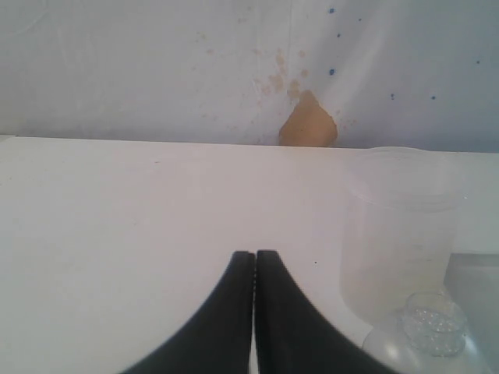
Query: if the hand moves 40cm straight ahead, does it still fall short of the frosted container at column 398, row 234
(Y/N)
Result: N
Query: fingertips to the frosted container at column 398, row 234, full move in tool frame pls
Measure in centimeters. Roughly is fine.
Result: 11cm right, 8cm down and 16cm forward
